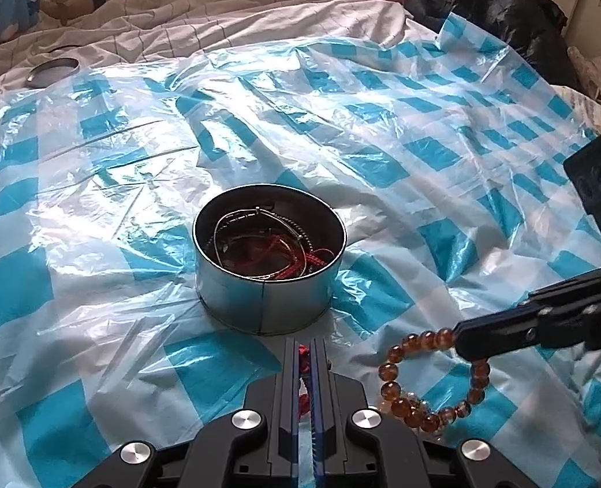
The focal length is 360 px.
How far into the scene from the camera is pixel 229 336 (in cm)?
20.6

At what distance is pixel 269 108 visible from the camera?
402 mm

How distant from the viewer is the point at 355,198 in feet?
0.994

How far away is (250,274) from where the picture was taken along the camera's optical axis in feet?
0.768

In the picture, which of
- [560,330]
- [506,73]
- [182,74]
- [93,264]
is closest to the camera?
[560,330]

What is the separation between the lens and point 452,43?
28.89 inches

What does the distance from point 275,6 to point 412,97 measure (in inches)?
20.58

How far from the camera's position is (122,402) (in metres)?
0.158

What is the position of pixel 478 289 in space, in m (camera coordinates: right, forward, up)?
(0.152, 0.275, -0.038)

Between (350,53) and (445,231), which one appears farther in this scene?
(350,53)

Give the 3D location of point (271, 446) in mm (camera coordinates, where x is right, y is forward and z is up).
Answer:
(-7, 72, -46)

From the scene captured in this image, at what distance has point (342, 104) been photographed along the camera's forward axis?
46.3 centimetres

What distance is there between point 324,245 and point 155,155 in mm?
198

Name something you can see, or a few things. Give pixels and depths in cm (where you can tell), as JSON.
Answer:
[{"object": "blue-and-white checked plastic sheet", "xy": [70, 207], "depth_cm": 24.1}, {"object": "round metal lid", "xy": [53, 70], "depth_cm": 45.1}, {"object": "black bag", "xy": [503, 5], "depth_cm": 69.8}, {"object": "rumpled white quilt", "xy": [185, 22], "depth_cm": 63.4}, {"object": "amber bead bracelet", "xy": [422, 380]}, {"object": "round metal tin", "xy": [269, 276]}]

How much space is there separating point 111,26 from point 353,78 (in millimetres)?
501

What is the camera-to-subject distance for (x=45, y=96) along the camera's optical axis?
1.233 ft

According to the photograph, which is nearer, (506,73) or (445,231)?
(445,231)

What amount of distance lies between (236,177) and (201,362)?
0.601 feet
